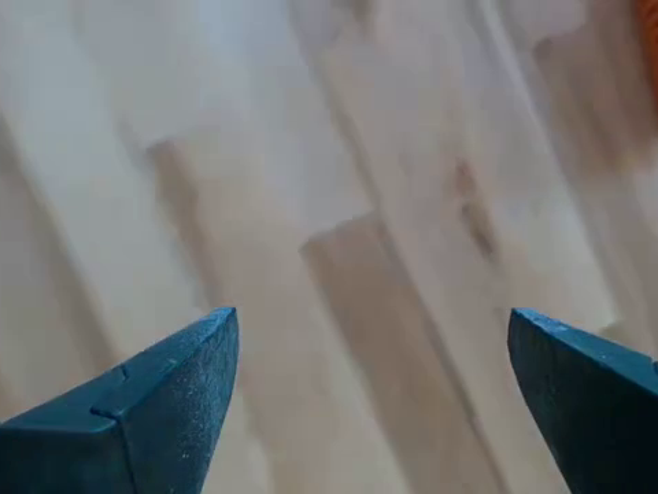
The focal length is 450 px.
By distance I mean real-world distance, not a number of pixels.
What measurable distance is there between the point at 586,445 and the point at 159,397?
73 mm

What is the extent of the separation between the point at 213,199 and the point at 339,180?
5.6 cm

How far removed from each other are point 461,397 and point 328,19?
185 millimetres

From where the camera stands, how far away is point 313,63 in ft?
0.657

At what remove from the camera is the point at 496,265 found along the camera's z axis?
0.213 meters

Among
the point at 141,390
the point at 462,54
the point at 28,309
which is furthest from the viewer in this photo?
the point at 462,54

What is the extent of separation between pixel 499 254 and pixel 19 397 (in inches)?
8.63

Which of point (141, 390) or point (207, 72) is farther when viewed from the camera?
point (207, 72)

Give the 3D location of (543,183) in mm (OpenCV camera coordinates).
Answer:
(105, -31, 216)

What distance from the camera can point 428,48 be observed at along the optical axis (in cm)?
20.8

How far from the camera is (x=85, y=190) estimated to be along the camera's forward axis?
18.7 cm

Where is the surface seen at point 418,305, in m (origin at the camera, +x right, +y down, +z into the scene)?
(0.042, 0.027, 0.207)

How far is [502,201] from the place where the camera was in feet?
0.699

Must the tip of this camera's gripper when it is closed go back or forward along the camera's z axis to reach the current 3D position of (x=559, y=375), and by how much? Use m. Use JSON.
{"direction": "back", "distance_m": 0.024}

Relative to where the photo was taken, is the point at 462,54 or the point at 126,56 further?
the point at 462,54

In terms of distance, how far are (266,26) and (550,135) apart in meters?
0.144

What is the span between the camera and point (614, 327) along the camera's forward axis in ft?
0.727

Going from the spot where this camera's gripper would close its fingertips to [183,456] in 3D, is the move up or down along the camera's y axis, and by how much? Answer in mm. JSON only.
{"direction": "down", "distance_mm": 17}

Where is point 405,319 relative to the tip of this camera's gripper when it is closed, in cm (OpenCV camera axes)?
(2.3, 1.4, 9.8)

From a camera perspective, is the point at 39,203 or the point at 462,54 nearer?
the point at 39,203

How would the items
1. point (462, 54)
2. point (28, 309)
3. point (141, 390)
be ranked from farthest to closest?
point (462, 54)
point (28, 309)
point (141, 390)

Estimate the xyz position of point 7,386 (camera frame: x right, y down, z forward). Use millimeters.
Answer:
(-132, 57, 183)

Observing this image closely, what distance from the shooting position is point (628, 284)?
223mm

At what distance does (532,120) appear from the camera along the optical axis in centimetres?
21.5

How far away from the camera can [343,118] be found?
20.2 cm

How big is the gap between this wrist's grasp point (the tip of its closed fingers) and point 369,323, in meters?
0.097

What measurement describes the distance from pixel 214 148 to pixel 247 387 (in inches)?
4.14
